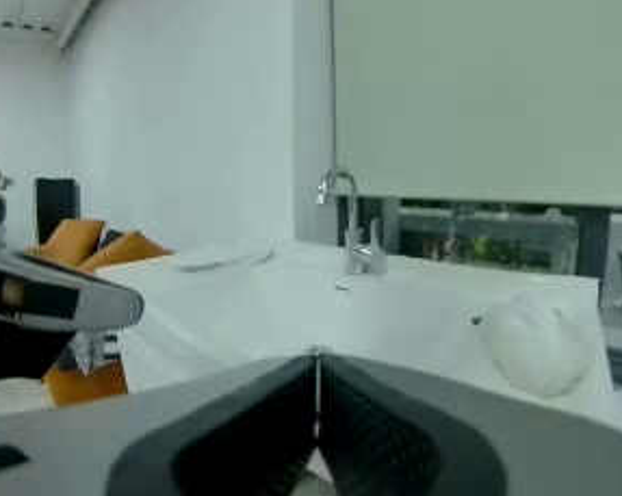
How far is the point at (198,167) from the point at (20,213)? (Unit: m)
3.43

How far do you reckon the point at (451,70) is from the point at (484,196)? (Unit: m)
0.36

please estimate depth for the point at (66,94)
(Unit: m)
3.07

